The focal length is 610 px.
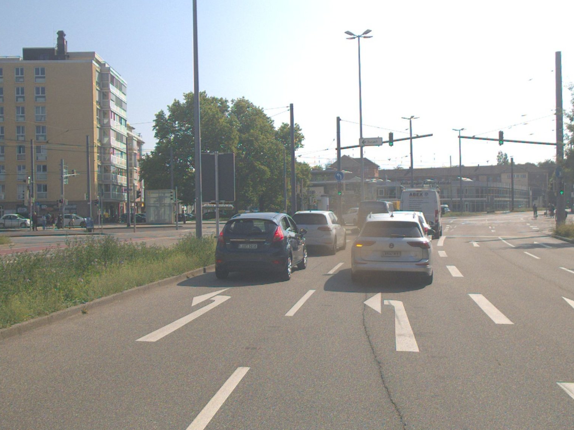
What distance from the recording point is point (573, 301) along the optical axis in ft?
34.5

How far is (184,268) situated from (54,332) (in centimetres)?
610

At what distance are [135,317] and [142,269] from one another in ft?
10.4

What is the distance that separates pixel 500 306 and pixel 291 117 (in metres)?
25.8

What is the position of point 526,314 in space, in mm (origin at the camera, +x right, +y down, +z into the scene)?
(3578, 1417, 9112)

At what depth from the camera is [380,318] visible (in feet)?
29.0

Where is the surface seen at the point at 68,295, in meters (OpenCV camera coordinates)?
(-3.41, 1.20, 9.52)

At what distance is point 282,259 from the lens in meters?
12.8

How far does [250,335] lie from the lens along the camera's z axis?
24.9 feet

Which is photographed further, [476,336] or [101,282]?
[101,282]

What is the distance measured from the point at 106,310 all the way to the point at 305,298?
336 centimetres

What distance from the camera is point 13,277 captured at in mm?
10019

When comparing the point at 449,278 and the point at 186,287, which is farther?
the point at 449,278

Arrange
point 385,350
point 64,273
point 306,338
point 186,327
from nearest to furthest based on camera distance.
point 385,350 < point 306,338 < point 186,327 < point 64,273

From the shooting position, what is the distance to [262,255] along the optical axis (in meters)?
12.9

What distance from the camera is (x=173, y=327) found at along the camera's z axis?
8017 mm

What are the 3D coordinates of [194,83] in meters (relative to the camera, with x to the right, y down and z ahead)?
(-2.82, -3.84, 18.64)

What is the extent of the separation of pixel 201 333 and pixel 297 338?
3.99 feet

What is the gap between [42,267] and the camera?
10.8 metres

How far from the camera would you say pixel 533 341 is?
7326mm

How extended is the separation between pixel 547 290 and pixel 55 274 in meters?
9.14

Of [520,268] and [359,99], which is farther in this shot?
[359,99]

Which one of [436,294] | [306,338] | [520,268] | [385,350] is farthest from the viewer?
[520,268]
